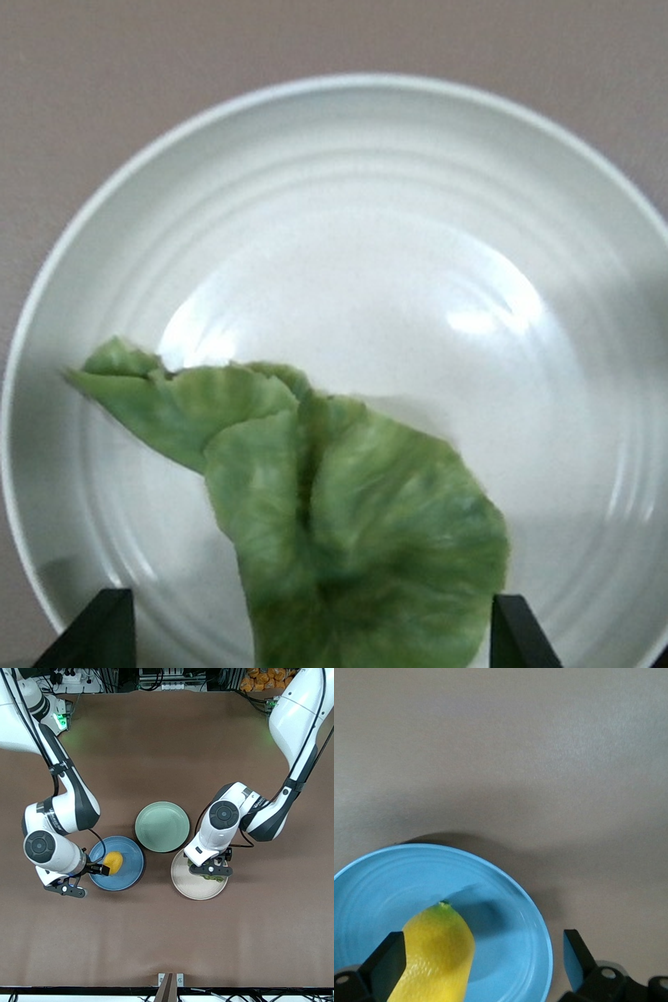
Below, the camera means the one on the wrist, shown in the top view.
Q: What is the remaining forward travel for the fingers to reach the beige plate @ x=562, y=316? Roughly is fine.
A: 3 cm
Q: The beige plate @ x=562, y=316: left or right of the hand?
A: right
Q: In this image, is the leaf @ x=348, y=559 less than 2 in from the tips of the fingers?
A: yes
